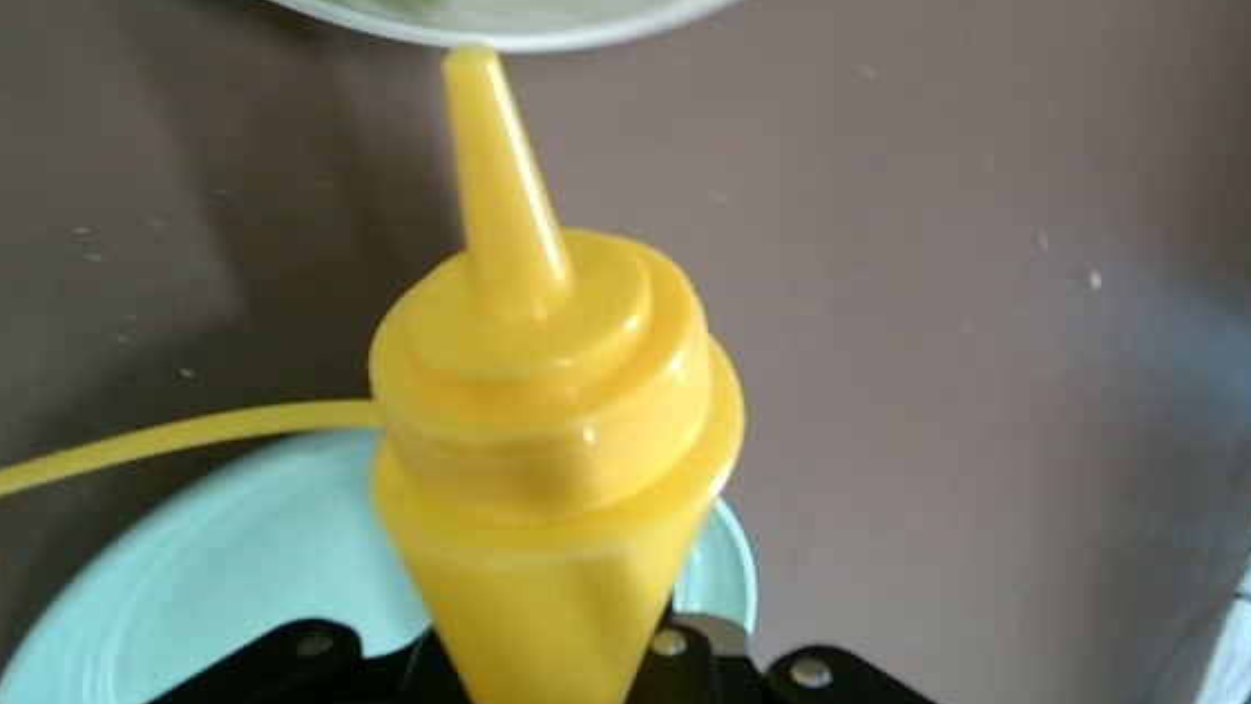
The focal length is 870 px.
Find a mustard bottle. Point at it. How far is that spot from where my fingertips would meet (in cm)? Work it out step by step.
Where the fingertips would meet: pixel (620, 580), depth ≈ 16.4 cm
Mustard bottle: pixel (555, 385), depth ≈ 8.8 cm
Ahead = object depth - fingertip depth = 8.8 - 16.4 = -7.6 cm
Right of the fingertips ≈ -0.2 cm
Down from the fingertips ≈ -4.8 cm
Straight-line distance = sqrt(ahead^2 + right^2 + down^2) = sqrt((-7.6)^2 + (-0.2)^2 + (-4.8)^2) = 9.0 cm
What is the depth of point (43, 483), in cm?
19.3
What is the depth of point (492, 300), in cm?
9.5
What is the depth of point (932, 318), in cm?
28.6
